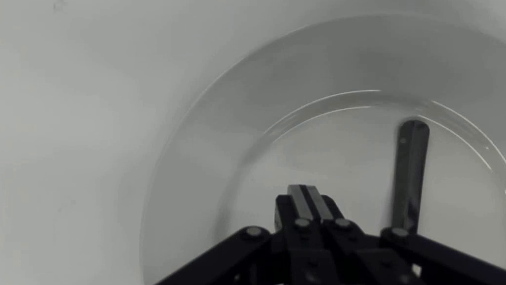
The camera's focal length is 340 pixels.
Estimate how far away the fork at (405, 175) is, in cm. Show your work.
True size ≈ 1.7 cm
Edges: (393, 174), (423, 177)
Size in pixels = √((423 - 393)² + (177 - 174)²) = 30 px
Distance = focal length × true size / size in pixels = 340 × 1.7 / 30 = 19.3 cm
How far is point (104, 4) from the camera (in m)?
0.20
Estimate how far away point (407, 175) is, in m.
0.20
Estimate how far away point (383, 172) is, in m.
0.20
